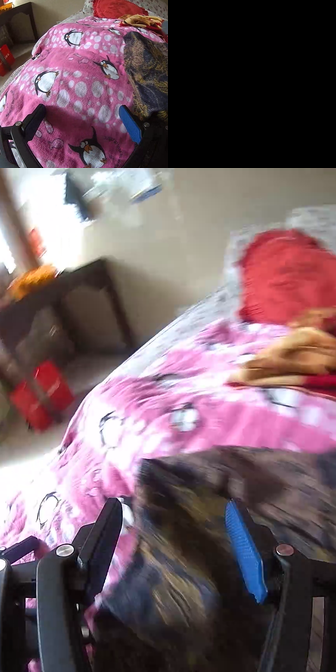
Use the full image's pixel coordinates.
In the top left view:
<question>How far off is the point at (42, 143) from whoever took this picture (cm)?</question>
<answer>about 8.3 cm</answer>
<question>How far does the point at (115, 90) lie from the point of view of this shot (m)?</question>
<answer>about 0.130 m</answer>
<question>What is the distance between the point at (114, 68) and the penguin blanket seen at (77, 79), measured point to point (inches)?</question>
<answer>about 2.9 in</answer>
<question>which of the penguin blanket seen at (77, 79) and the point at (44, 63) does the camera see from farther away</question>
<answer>the point at (44, 63)</answer>
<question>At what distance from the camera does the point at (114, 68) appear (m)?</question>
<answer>about 0.156 m</answer>
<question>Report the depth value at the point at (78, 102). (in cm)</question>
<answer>about 11.6 cm</answer>
